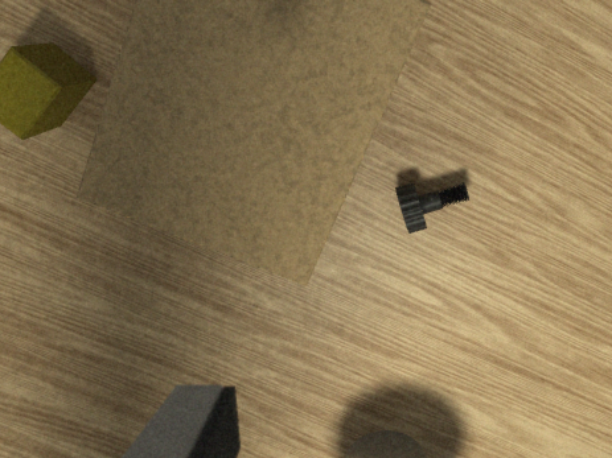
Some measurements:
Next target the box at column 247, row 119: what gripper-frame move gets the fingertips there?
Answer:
Looks like 2.5 inches to the left, 1.4 inches up and 5.3 inches forward.
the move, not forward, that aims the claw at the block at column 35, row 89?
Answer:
Adjust 6.3 inches to the left and 1.8 inches up.
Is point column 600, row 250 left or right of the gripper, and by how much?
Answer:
Roughly 4.0 inches to the right for point column 600, row 250.
